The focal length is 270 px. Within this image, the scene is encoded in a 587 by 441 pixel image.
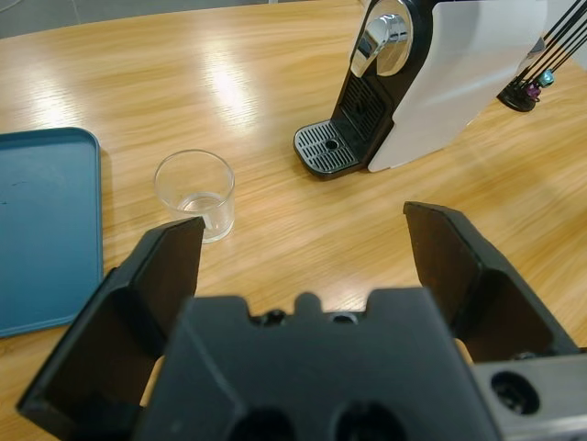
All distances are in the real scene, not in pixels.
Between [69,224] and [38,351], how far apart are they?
129 mm

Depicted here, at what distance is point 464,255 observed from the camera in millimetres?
83

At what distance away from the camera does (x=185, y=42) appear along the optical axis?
444 mm

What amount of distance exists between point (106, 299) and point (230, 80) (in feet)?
1.48

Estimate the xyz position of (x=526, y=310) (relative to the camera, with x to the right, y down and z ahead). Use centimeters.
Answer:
(5.6, 1.8, 6.6)

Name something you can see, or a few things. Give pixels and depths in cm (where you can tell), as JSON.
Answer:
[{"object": "machine", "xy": [439, 78], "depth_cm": 27.1}, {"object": "glass", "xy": [193, 193]}]

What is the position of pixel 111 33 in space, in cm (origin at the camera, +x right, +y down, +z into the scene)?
(-29.8, -32.3, 42.1)

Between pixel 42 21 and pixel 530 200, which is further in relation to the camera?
pixel 42 21

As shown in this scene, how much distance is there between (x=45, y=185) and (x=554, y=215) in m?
0.74

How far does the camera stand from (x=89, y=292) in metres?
0.27

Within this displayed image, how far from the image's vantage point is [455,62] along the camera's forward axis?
259 millimetres

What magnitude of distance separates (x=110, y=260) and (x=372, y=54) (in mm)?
336

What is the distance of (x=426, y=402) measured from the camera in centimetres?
4.1

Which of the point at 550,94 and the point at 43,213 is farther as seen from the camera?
the point at 550,94

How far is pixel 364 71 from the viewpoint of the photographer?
10.80 inches

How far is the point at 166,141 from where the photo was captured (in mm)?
362

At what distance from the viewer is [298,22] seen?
529mm

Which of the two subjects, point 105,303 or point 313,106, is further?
point 313,106
